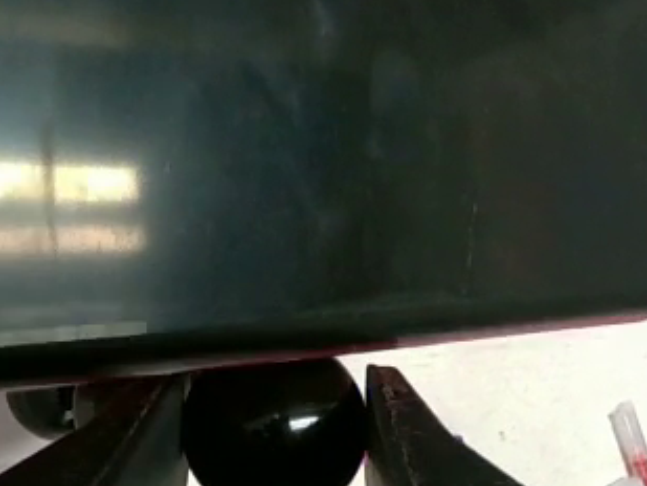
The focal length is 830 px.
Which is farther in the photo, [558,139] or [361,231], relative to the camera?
[558,139]

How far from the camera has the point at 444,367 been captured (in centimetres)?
36.2

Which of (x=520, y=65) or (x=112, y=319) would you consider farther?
(x=520, y=65)

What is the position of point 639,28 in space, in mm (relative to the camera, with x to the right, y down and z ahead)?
(55, -37, 146)

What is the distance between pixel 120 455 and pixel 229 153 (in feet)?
0.125

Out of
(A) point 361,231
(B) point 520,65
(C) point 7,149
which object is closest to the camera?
(C) point 7,149

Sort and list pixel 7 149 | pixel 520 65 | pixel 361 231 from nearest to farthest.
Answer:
pixel 7 149
pixel 361 231
pixel 520 65

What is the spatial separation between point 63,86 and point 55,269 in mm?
19

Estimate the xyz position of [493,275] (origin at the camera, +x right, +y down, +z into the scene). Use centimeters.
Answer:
(2.5, 0.5, 12.0)

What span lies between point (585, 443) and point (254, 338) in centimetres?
35.4

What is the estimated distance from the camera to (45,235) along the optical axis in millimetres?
85

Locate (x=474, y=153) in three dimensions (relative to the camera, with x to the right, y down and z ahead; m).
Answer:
(0.022, -0.013, 0.120)

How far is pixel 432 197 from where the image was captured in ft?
0.376

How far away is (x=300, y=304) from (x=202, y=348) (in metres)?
0.014

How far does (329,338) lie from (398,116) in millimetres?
31

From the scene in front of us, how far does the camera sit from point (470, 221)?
11.8 cm

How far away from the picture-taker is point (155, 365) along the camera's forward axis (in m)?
0.094

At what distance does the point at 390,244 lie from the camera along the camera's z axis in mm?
110

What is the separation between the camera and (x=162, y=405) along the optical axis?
118 millimetres

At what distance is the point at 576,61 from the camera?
5.32 inches

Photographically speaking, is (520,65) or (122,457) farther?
(520,65)

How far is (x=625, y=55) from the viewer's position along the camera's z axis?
0.143m

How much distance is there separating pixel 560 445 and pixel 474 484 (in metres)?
0.336
